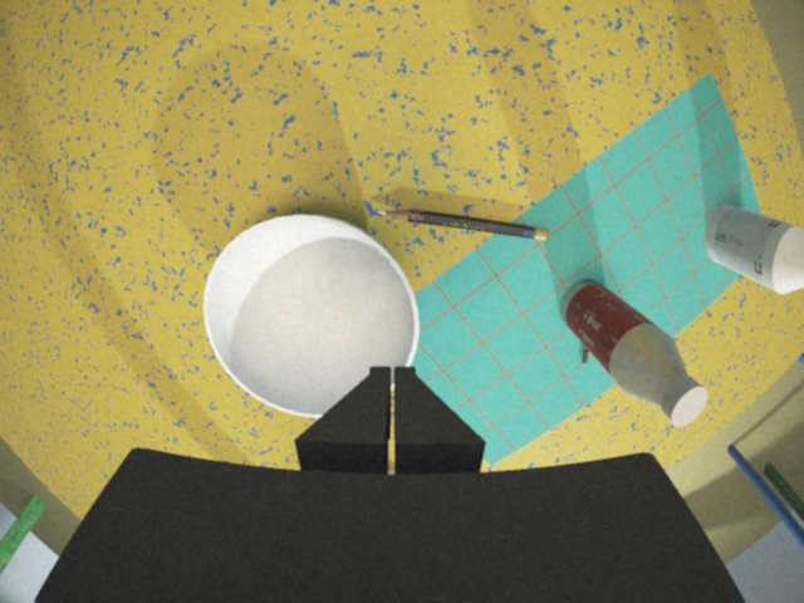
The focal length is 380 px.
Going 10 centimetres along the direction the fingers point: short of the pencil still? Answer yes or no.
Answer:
yes
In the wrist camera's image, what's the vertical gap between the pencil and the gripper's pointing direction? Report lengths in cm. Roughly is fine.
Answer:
3 up
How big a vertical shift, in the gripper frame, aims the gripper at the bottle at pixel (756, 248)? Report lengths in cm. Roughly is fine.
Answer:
4 up
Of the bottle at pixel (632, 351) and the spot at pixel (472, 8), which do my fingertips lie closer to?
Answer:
bottle at pixel (632, 351)
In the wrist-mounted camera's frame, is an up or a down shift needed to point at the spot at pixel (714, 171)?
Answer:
up
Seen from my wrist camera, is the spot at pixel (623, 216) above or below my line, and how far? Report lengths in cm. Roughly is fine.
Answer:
4 up
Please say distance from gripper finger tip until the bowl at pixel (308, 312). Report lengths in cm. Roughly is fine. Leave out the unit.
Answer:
20
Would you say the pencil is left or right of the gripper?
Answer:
right
